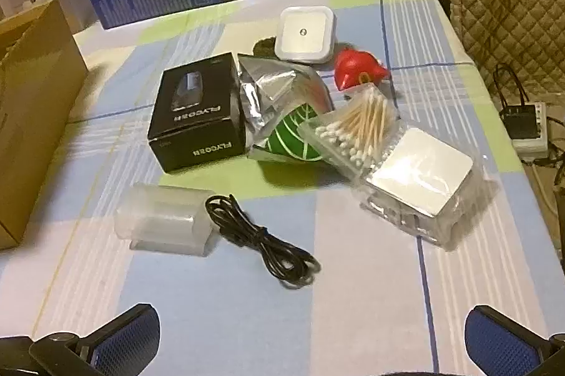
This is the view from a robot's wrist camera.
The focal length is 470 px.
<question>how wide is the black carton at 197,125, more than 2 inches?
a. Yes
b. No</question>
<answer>a</answer>
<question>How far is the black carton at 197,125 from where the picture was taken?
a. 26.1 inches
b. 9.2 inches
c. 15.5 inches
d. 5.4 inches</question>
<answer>c</answer>
